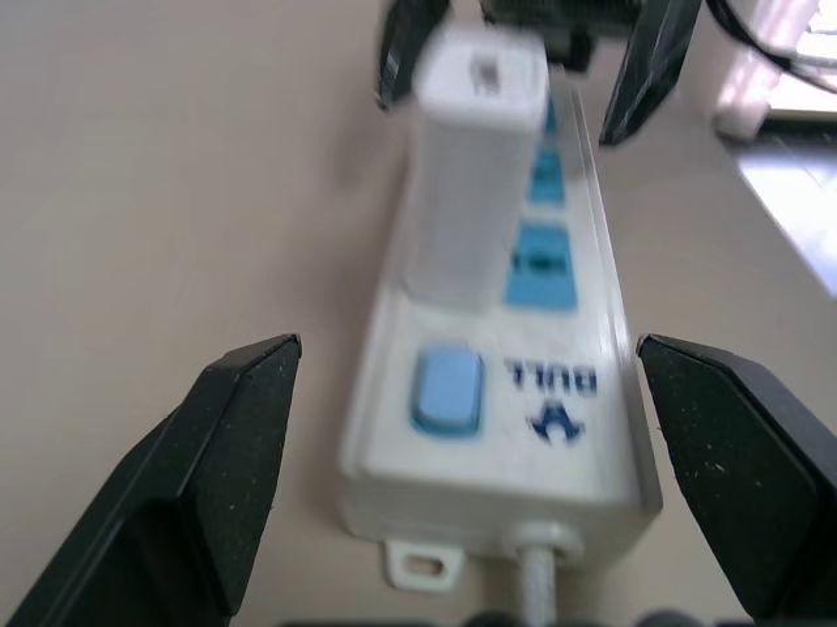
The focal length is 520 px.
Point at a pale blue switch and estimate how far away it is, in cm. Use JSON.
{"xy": [449, 375], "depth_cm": 9.8}
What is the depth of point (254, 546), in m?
0.081
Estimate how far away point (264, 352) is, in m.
0.095
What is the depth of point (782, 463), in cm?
6.4
